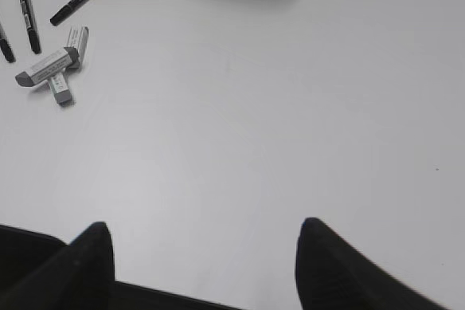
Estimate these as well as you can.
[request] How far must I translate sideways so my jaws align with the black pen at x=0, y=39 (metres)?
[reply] left by 0.217 m
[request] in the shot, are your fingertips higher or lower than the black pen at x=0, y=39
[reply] lower
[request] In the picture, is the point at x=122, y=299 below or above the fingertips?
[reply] below
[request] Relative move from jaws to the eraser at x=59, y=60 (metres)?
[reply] left by 0.143 m, up by 0.009 m and forward by 0.307 m
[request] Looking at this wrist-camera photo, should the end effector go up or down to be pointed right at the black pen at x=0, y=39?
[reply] up
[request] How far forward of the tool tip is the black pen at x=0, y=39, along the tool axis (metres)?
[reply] about 0.350 m
